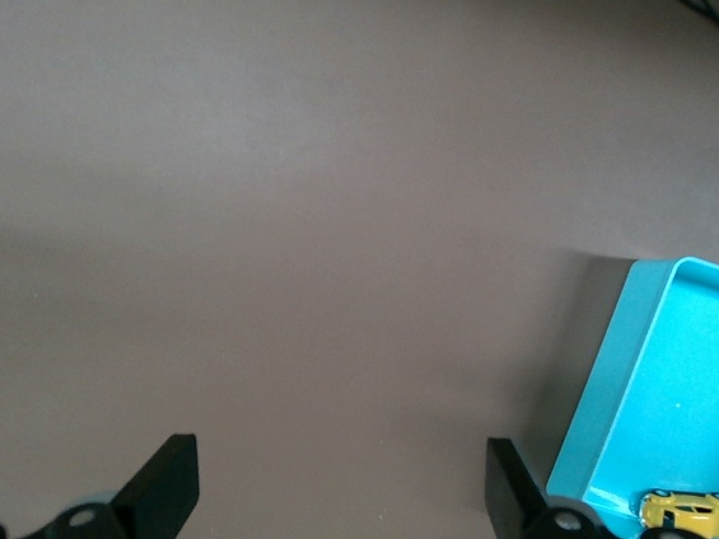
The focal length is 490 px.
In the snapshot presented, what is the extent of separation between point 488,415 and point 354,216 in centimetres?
28.2

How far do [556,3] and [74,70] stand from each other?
0.55 m

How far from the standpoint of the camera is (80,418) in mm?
615

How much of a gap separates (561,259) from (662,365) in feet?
0.57

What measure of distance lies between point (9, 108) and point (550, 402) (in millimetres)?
720

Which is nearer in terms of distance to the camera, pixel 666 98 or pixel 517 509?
pixel 517 509

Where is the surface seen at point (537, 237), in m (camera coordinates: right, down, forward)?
(0.203, -0.037, 0.554)

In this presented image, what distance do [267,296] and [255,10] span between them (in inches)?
12.75

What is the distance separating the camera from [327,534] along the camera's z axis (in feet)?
1.99

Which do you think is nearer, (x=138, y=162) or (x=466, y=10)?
(x=466, y=10)

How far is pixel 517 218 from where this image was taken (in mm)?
553

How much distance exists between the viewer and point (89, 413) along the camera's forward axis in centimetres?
61.3

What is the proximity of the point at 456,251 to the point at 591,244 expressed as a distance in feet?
0.50

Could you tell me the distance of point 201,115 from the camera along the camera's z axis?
56.9 cm

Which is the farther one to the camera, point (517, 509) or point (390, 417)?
point (390, 417)

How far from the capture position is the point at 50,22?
1.874 feet

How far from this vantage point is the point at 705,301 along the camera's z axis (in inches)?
21.47

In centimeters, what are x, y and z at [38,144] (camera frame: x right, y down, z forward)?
(-37.5, -14.7, 58.6)

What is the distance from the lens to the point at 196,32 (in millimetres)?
560

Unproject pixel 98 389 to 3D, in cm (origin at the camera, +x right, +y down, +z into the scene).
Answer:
(-31.8, 14.7, 60.9)

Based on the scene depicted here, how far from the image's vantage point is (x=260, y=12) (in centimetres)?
55.3
